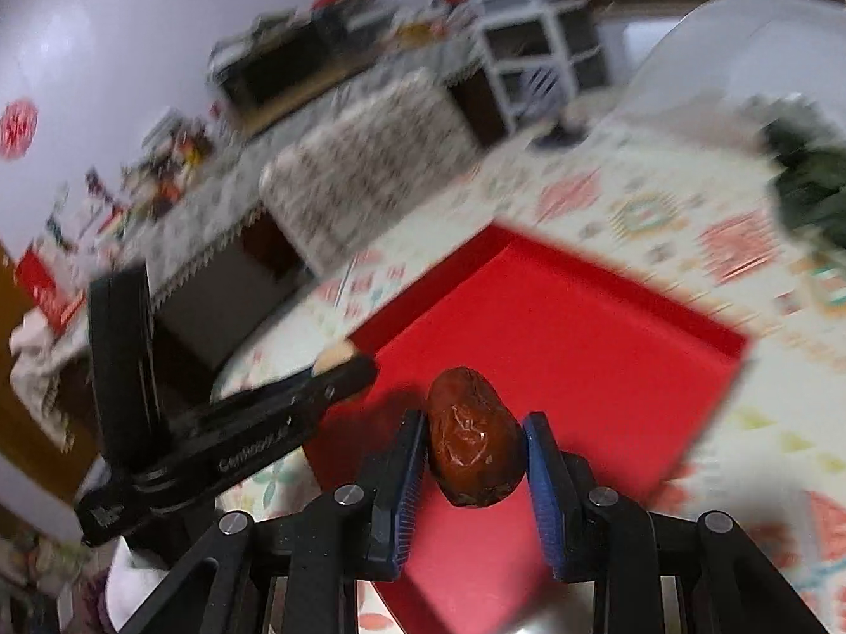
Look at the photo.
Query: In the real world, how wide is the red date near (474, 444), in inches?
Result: 1.1in.
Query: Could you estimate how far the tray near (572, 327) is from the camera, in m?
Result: 0.264m.
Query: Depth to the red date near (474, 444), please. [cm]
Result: 10.1cm.
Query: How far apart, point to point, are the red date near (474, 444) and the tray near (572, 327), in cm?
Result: 18.0cm.
